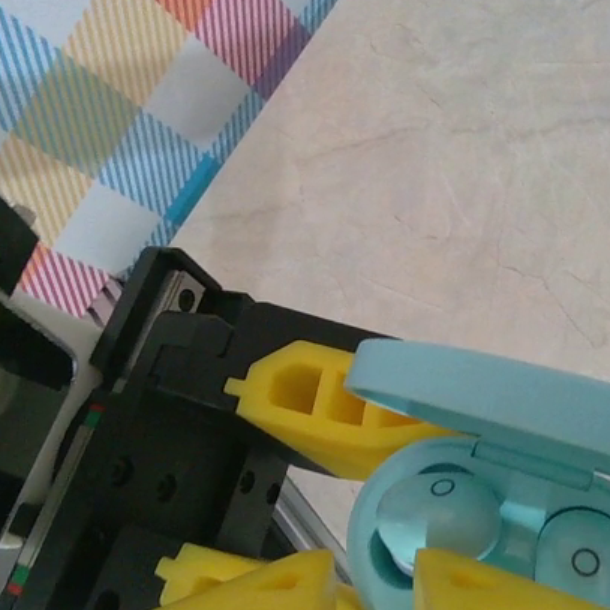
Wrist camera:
**Claim one: the lid sits left of the likely slippery earbud at pixel (448, 511). Claim two: the lid sits right of the likely slippery earbud at pixel (448, 511). Which claim is false, the first claim or the second claim?**
The first claim.

**If someone at the camera is told to take the rightmost of the two, which do they pick, the likely slippery earbud at pixel (448, 511) or the lid?**
The lid.

